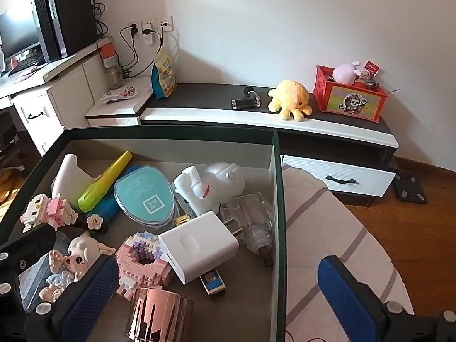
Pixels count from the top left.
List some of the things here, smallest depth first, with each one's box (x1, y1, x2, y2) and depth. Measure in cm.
- white power adapter: [159, 211, 239, 284], 16.6 cm
- small matchbox: [200, 269, 226, 296], 17.0 cm
- white dog figurine: [39, 231, 116, 303], 17.1 cm
- pink block toy: [20, 194, 78, 232], 17.9 cm
- pink block toy: [115, 233, 173, 301], 18.8 cm
- white dog figurine: [174, 162, 245, 216], 20.9 cm
- clear glass bottle: [219, 192, 274, 266], 21.0 cm
- teal oval case: [114, 166, 175, 226], 21.2 cm
- yellow highlighter: [77, 151, 132, 213], 22.4 cm
- yellow octopus plush: [268, 80, 312, 121], 85.8 cm
- red storage box: [313, 66, 388, 123], 88.7 cm
- clear glass bottle: [100, 43, 123, 89], 97.8 cm
- white power adapter: [141, 20, 155, 45], 98.1 cm

